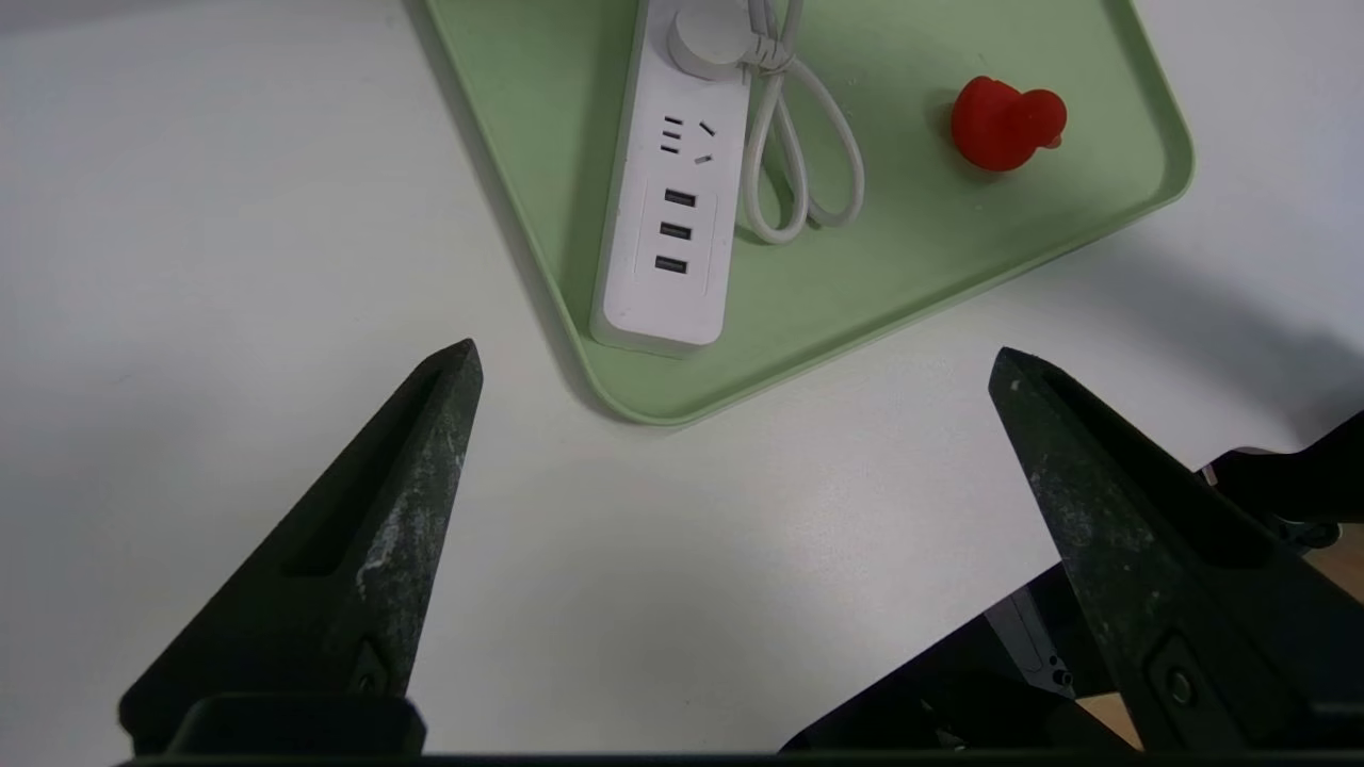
Q: If the wrist camera were rolled a full turn about its viewing axis before the shot, which side of the small red rubber duck near <1006, 120> would the power strip near <684, 115> appear on, left or right?
A: left
Q: After swapping the small red rubber duck near <1006, 120> with the power strip near <684, 115>, is the power strip near <684, 115> on the left or right side of the small red rubber duck near <1006, 120>, as seen by the camera?
A: right
